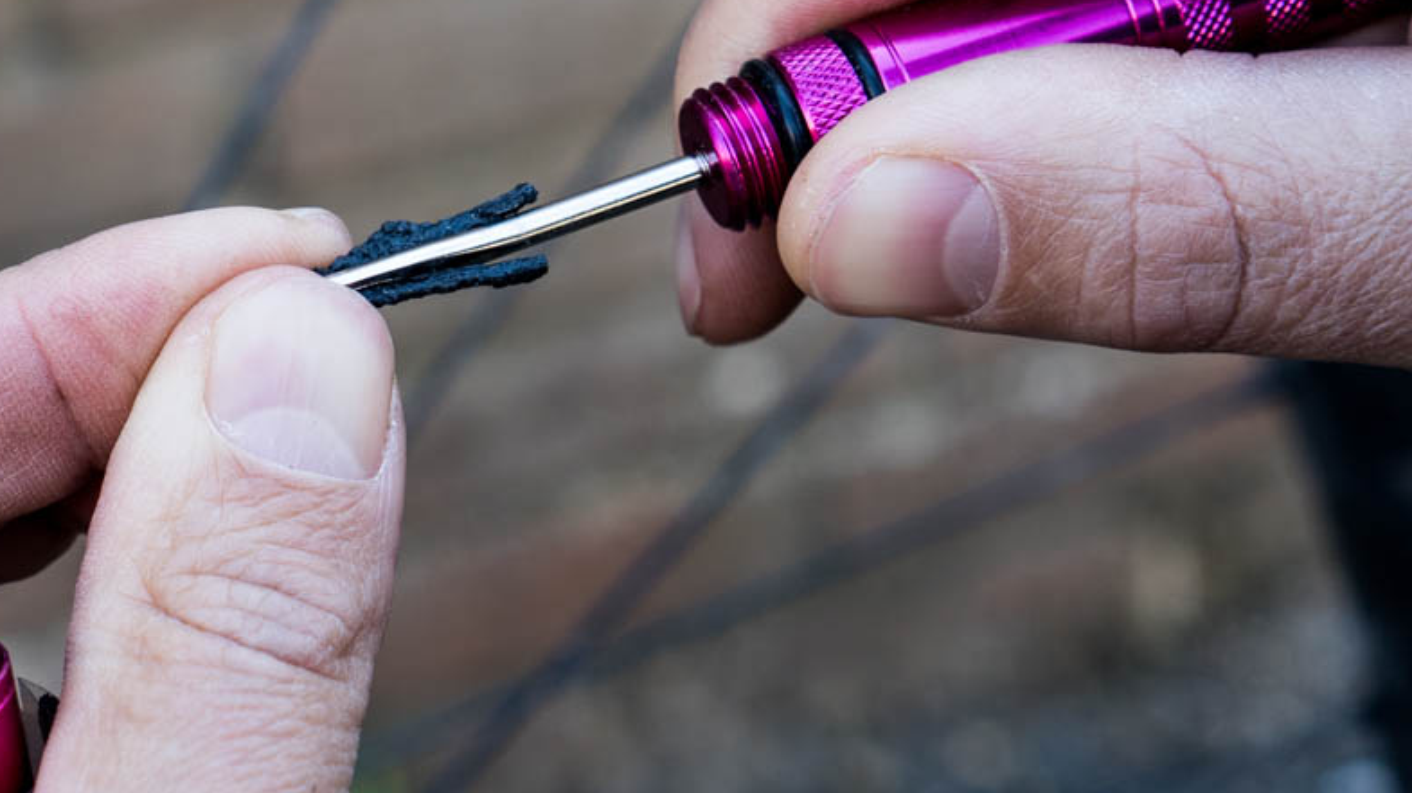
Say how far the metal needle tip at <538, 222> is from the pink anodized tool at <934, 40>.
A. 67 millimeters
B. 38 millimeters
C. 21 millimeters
B
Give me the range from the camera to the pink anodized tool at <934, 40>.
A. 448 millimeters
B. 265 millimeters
B
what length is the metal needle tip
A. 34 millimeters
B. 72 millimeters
A
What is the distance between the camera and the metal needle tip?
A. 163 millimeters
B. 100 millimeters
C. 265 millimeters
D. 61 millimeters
C
